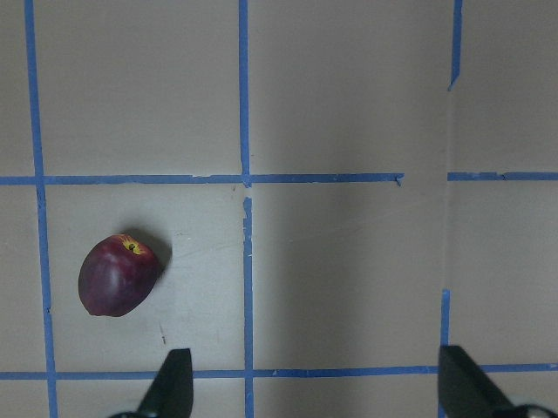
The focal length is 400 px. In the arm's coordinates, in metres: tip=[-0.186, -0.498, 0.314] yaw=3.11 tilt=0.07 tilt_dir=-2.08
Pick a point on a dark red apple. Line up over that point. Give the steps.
Dark red apple: at (118, 274)
Spot straight below the gripper: (286, 244)
Gap right in the image ≈ -0.175 m
Gap up in the image ≈ -0.019 m
Image right, in the arm's axes = (cos(yaw), sin(yaw)) = (cos(3.11), sin(3.11)) = (-1.000, 0.032)
Image up, in the arm's axes = (-sin(yaw), cos(yaw)) = (-0.032, -1.000)
Move = gap right × image right + gap up × image up = -0.175 × (-1.000, 0.032) + (-0.019) × (-0.032, -1.000) = (0.176, 0.013) m
Goal = tip + move = (-0.186, -0.498) + (0.176, 0.013) = (-0.010, -0.485) m
Length of the move = √(0.176² + 0.013²) = 0.176 m
Lined up already (within 0.02 m)? 0.176 ≥ 0.02, so no
